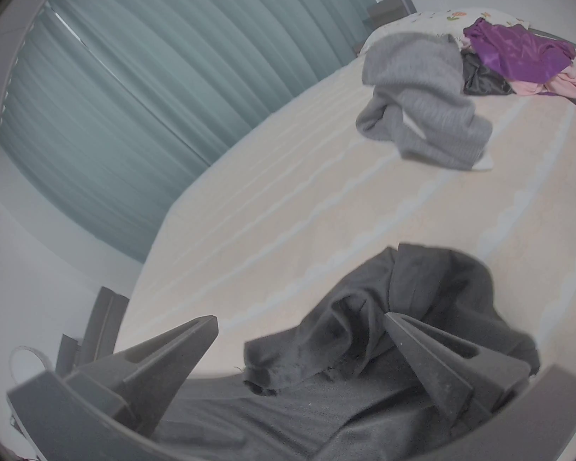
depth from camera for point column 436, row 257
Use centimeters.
about 10.7 cm
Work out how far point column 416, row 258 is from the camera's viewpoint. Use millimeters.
about 119 mm
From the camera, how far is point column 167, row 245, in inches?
about 24.1 in
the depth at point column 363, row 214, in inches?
about 7.1 in
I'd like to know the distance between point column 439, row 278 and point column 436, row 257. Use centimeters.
about 1.6 cm
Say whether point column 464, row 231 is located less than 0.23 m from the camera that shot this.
yes
